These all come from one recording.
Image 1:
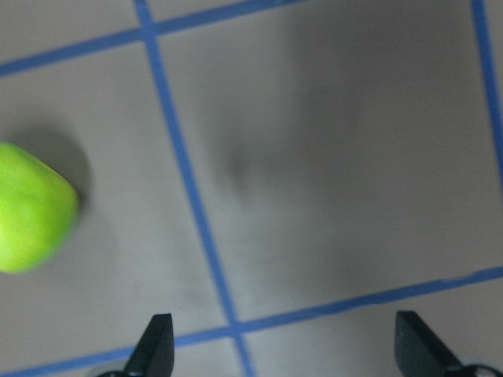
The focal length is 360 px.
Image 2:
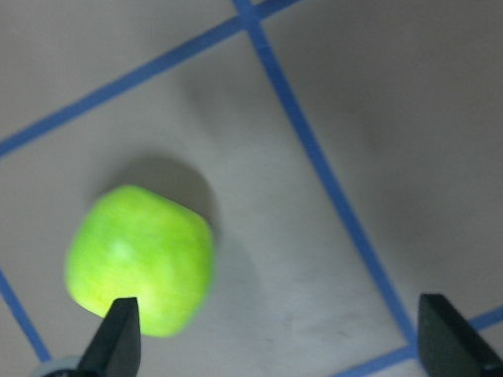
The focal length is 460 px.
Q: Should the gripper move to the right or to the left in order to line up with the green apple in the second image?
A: Left.
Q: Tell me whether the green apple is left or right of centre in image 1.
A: Left.
